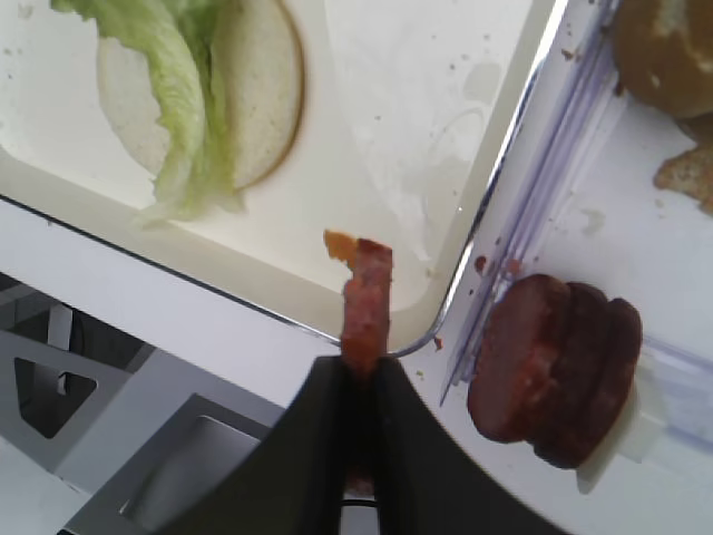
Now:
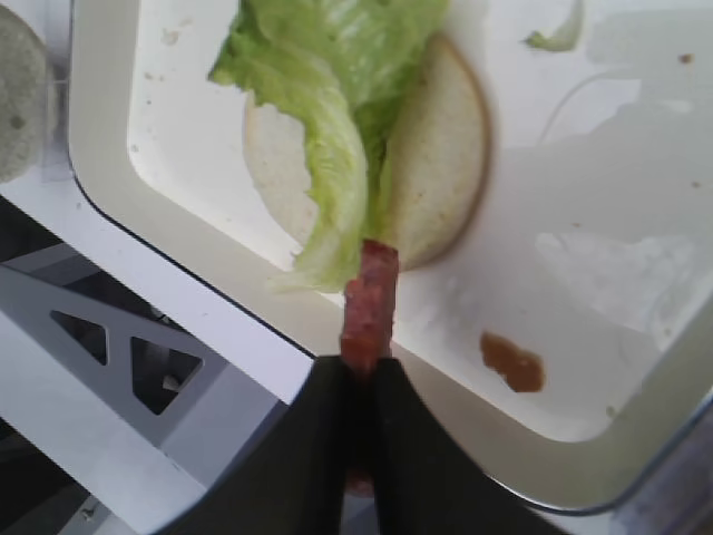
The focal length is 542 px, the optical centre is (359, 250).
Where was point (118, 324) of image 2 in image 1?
out of view
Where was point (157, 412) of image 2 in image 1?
[50, 436]
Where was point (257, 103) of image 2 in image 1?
[101, 34]
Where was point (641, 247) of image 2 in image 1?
[425, 126]
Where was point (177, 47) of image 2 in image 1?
[33, 21]
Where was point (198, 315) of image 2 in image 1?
[75, 282]
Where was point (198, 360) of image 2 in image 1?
[92, 383]
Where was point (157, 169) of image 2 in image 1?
[22, 140]
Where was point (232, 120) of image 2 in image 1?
[88, 79]
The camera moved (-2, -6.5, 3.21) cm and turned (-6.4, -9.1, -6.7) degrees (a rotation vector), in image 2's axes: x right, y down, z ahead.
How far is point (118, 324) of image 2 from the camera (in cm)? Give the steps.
In image 1: out of view, so can't triangulate
Estimated depth ≈ 43.0 cm
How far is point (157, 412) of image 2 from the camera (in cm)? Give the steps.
In image 1: (50, 436)
Lens distortion: small
Corrected for the turn = (50, 436) rotated by (6.4, 9.1, 6.7) degrees = (148, 331)
Shift in y = 331 - 412 = -81 px
Pixels from centre = 331 - 250 = 81 px
Depth = (focal length * move down - pixels from centre * move ahead) / shift = (542 * (-6.5) - 81 * 3.21) / (-81) = (-3523 - 260.01) / (-81) = -3783.01 / (-81) = 46.7 cm
